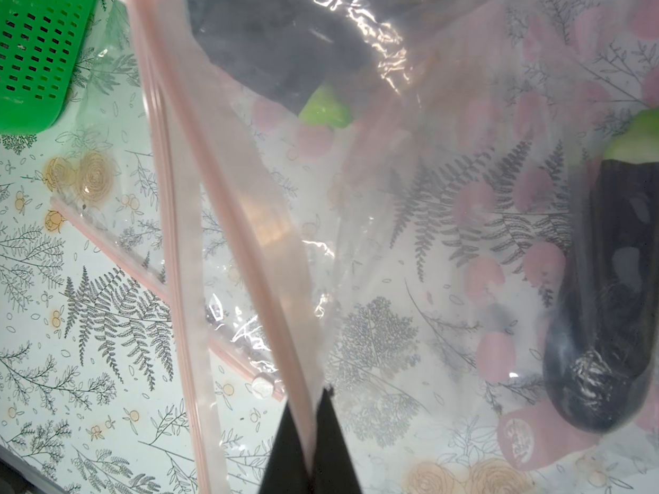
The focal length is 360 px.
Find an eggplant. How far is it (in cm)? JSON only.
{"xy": [608, 310], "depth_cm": 19.7}
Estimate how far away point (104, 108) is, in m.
0.309
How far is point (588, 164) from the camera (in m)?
0.208
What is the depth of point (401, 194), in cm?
23.2
